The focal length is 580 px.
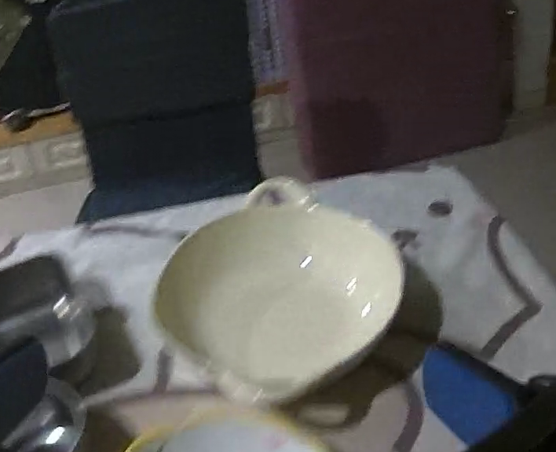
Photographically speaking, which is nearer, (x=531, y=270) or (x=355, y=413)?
(x=355, y=413)

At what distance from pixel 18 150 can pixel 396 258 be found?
193.3 cm

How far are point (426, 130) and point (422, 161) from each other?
0.122 m

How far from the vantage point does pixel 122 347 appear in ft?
1.403

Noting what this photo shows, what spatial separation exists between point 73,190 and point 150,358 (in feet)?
5.885

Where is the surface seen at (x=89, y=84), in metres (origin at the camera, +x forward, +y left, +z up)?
(1.081, 0.366, 0.277)

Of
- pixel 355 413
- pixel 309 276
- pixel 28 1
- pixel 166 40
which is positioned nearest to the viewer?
pixel 355 413

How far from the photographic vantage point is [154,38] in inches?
40.65

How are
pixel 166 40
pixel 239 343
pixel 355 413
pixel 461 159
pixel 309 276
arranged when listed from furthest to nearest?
pixel 461 159, pixel 166 40, pixel 309 276, pixel 239 343, pixel 355 413

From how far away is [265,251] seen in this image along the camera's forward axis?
46.5 cm

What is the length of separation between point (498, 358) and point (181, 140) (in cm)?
91.3

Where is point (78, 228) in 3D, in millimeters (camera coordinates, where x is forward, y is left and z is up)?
(558, 198, -3)

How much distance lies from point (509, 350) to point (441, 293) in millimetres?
75

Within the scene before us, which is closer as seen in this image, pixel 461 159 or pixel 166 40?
pixel 166 40

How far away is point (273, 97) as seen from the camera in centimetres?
200.6

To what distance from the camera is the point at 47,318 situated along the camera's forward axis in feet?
1.504

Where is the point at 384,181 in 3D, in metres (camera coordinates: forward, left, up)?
(0.574, -0.106, 0.044)

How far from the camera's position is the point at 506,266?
0.455 metres

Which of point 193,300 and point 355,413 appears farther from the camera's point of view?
point 193,300

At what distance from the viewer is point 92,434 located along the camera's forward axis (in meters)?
0.363

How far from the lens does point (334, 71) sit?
5.885ft

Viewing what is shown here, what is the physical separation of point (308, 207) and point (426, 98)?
1640mm

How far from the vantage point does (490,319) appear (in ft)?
1.346
